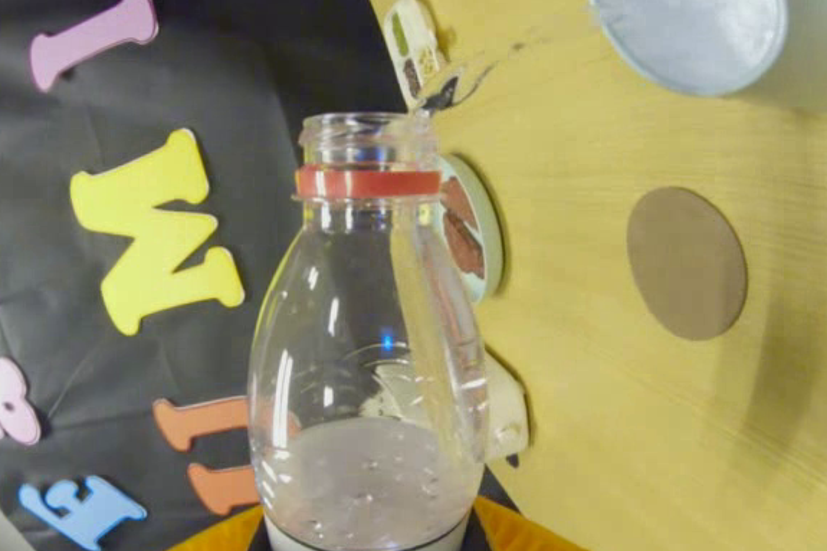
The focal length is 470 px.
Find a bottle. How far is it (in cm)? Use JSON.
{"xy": [368, 364], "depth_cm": 9.0}
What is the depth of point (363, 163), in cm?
8.7
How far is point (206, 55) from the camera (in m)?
0.659
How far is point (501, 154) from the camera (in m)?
0.437
